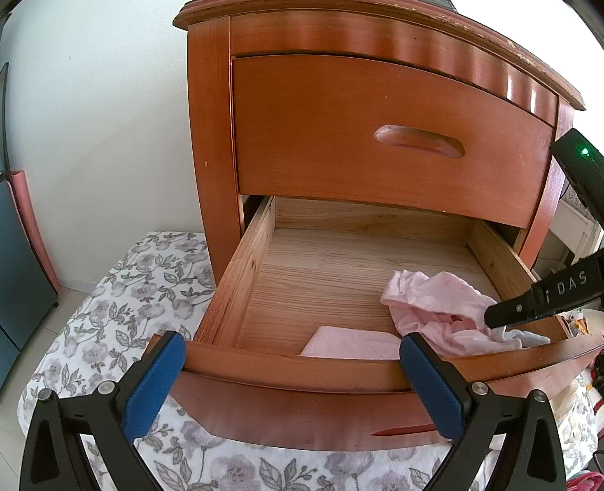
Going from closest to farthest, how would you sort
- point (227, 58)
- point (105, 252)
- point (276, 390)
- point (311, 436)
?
1. point (276, 390)
2. point (311, 436)
3. point (227, 58)
4. point (105, 252)

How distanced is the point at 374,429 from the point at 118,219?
97.8cm

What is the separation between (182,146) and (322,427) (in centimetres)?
70.7

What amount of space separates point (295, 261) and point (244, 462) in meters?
0.288

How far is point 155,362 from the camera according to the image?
0.077 metres

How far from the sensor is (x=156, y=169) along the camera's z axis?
0.647m

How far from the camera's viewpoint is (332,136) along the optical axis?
226mm

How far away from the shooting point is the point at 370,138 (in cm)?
22.2

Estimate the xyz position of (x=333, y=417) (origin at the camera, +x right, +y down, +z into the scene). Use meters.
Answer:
(0.018, 0.094, 0.117)

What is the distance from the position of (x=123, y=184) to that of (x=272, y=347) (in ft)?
2.583

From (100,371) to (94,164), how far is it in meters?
0.719

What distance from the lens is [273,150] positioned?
237 mm

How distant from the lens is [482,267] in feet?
1.097

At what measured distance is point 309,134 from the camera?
22.7 cm

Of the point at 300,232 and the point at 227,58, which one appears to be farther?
the point at 300,232

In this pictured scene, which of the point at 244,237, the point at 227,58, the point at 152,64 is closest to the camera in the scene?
the point at 227,58

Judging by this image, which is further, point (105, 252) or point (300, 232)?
point (105, 252)

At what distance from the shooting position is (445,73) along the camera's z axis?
17.4 cm

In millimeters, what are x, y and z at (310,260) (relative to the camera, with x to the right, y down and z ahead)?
(11, 19, 336)

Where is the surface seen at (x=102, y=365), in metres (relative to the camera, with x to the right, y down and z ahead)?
(-0.370, 0.217, 0.323)

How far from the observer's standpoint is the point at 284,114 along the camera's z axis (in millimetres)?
217

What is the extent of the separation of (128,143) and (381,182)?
75.5 centimetres

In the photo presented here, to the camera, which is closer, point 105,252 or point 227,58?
point 227,58
